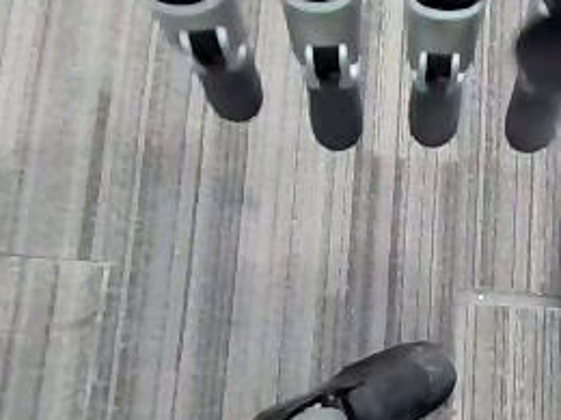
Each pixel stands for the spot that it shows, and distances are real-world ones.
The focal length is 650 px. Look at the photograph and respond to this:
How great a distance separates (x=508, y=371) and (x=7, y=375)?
1.436 ft

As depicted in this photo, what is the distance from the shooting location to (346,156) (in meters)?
0.622

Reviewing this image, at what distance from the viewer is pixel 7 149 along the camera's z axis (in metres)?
0.639

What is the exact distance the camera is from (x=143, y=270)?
2.014 feet

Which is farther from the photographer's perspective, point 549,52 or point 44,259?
point 44,259

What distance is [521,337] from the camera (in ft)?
1.900

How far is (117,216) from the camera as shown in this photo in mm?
623

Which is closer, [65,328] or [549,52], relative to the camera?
[549,52]

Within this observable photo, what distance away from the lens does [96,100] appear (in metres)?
0.641

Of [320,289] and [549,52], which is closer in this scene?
[549,52]

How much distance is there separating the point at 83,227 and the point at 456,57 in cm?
53.1

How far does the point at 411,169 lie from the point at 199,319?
23.9 cm

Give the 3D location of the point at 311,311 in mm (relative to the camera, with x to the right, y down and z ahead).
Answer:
(30, 93, 597)

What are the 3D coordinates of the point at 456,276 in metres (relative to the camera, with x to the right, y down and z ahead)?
(0.165, 0.064, 0.594)

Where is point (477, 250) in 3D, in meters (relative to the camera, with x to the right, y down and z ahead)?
(0.187, 0.040, 0.597)

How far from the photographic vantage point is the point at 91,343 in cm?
60.8

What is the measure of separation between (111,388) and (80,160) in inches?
8.05

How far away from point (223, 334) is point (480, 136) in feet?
1.004

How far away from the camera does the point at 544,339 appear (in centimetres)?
57.8

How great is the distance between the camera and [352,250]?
0.604m

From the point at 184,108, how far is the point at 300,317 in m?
0.222
